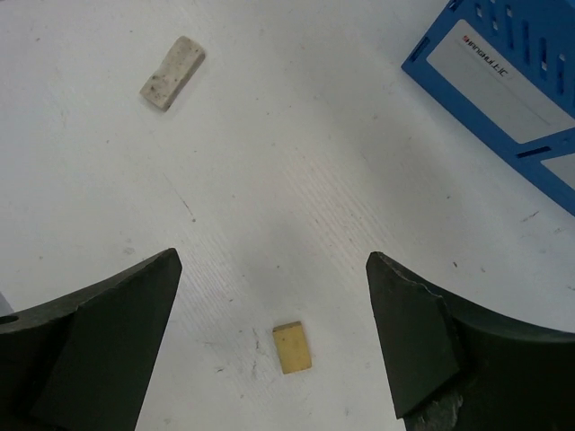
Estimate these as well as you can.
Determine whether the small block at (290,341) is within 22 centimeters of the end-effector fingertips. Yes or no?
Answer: Yes.
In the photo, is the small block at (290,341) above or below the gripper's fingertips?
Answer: Below.
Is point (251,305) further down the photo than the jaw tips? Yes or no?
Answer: Yes.
